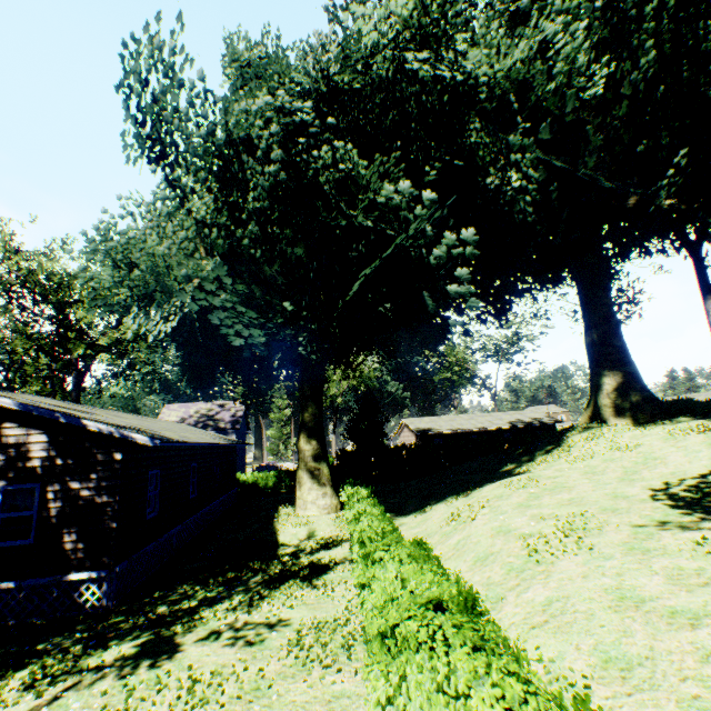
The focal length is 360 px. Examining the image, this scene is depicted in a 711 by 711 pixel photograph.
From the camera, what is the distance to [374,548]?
6.70 metres

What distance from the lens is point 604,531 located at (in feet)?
28.6

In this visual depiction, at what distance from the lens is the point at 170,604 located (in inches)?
390

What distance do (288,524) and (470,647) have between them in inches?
593

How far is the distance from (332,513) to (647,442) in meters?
14.7

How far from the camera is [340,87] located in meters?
11.7

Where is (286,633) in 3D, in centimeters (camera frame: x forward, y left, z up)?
(791, 154, -619)

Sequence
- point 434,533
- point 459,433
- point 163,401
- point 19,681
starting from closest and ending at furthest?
point 19,681, point 434,533, point 459,433, point 163,401

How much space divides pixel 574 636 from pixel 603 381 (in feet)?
55.9

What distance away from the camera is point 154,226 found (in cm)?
1819

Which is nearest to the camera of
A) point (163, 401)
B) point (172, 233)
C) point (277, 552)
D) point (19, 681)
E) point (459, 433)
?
point (19, 681)

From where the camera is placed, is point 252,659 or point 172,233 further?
point 172,233

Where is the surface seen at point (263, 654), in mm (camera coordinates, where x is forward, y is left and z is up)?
(7168, 1848, -6037)

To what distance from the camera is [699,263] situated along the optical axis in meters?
19.8

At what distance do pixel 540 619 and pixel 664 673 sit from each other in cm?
182

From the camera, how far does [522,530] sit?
32.3 ft

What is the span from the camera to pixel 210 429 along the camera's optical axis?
47531 mm

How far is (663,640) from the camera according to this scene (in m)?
5.29

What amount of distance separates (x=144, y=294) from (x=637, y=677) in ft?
65.9

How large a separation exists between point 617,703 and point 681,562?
3.75 m

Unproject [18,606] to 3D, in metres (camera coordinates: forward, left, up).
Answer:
(10.56, 10.02, -7.44)

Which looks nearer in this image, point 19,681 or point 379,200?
point 19,681

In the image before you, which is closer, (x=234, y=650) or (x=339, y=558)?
(x=234, y=650)
